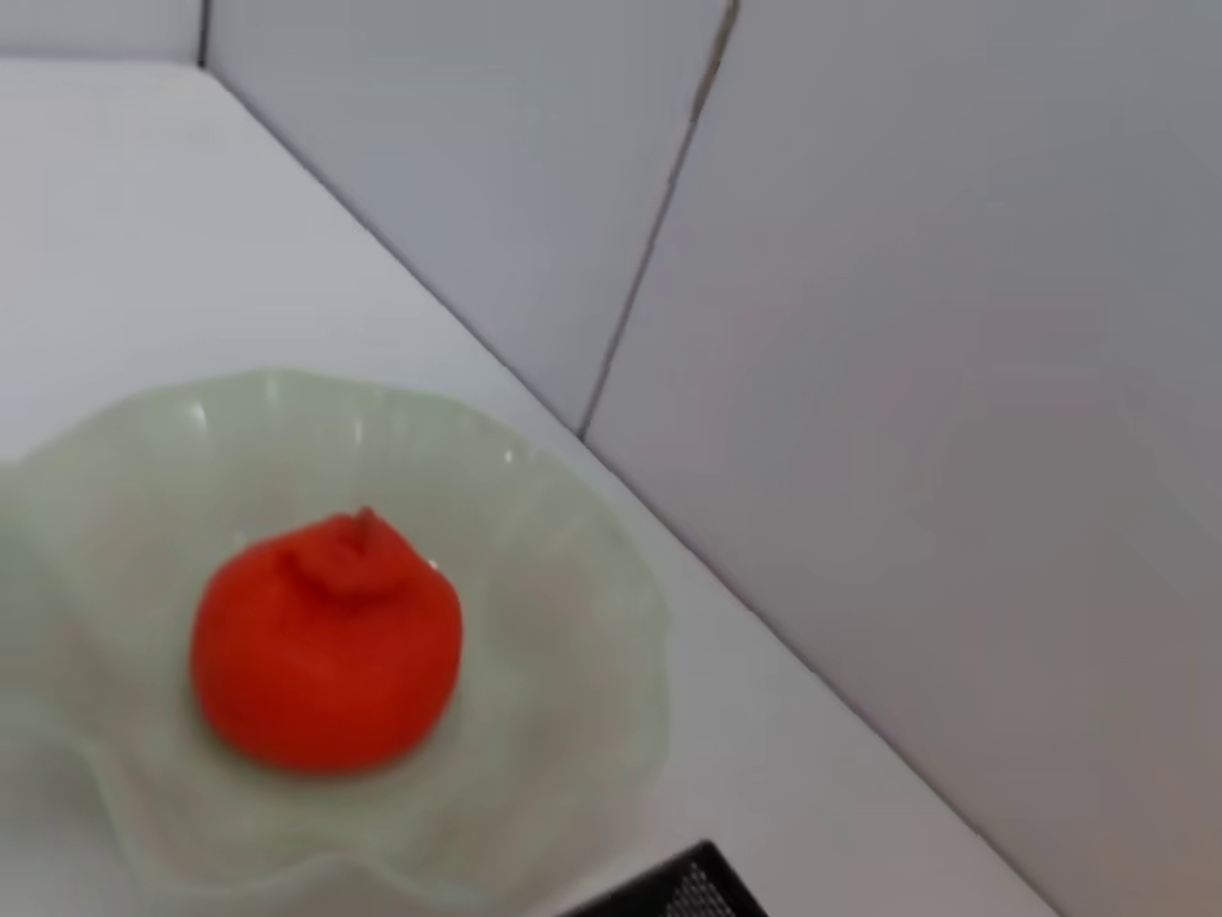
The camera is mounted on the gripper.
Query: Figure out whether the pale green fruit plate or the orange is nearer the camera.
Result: The nearer one is the orange.
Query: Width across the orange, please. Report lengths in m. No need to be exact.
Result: The orange: about 0.08m.
